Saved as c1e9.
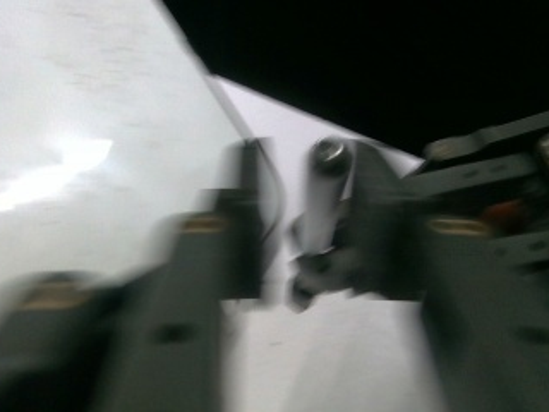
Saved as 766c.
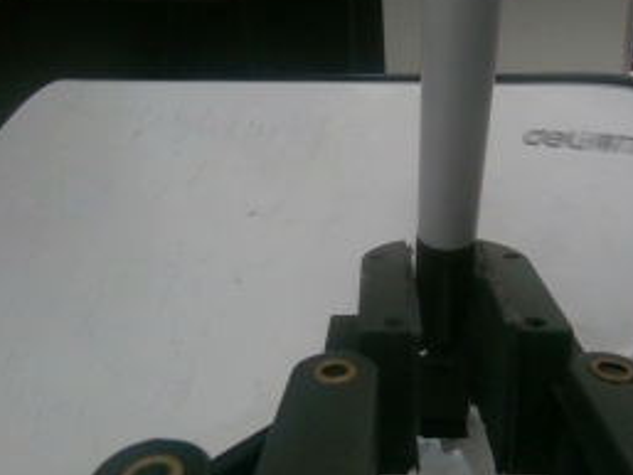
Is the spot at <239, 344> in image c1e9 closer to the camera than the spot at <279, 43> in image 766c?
yes
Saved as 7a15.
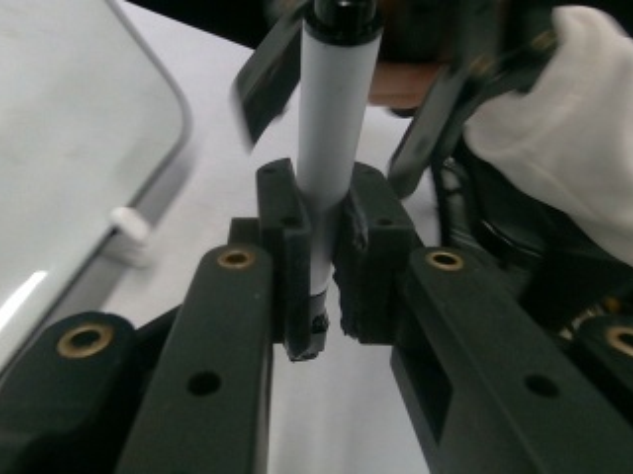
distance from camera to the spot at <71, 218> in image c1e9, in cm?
18.8
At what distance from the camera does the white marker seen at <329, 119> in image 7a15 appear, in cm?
8.5
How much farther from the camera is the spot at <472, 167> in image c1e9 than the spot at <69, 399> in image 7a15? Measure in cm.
8.5
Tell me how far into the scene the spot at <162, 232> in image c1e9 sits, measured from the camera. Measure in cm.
22.0
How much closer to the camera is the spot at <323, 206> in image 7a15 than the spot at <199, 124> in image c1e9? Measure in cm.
16.0
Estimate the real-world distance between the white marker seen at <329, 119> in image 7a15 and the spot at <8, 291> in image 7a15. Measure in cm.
15.4
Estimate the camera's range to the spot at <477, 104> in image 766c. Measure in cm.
7.7
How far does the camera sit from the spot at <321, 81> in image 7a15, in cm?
8.0
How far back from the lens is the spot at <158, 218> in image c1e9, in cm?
22.0
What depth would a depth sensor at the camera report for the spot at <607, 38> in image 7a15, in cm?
22.7
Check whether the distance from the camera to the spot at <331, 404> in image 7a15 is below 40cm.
yes
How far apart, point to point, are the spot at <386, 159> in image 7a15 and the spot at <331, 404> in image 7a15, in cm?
25.5
